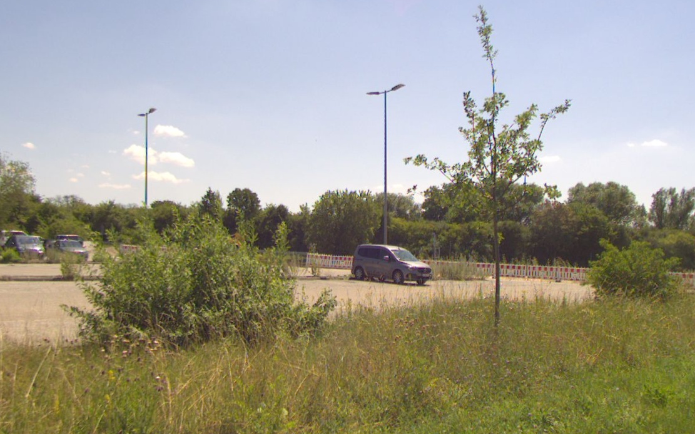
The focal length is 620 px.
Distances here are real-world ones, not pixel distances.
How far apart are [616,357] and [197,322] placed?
5337mm

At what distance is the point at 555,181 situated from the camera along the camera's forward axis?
29.7ft

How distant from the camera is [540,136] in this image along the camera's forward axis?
918 centimetres

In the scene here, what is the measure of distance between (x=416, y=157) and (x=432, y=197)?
0.62 metres

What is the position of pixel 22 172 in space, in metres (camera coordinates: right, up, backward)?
(-27.52, 3.61, -52.07)

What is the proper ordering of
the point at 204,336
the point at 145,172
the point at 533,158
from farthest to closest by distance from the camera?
the point at 145,172 > the point at 533,158 > the point at 204,336

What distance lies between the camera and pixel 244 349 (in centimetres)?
731

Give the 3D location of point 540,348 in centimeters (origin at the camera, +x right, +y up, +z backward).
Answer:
(233, -153, -754)

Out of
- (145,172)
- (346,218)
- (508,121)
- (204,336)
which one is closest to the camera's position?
(204,336)

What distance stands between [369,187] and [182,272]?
2194 inches

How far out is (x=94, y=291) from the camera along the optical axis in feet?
29.6

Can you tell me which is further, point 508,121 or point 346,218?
point 346,218

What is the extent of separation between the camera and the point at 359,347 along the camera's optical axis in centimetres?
679

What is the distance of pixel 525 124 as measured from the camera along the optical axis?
9.17 m

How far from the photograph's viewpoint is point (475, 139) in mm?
9385

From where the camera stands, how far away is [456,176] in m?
8.86

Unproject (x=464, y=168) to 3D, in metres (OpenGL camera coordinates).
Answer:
(1.85, 0.74, -10.02)

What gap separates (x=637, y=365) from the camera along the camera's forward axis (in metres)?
7.73

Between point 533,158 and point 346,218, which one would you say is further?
point 346,218

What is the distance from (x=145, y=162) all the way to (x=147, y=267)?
36959 mm

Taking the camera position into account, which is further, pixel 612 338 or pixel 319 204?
pixel 319 204

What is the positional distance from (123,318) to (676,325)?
8492mm

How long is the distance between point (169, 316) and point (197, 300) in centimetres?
49
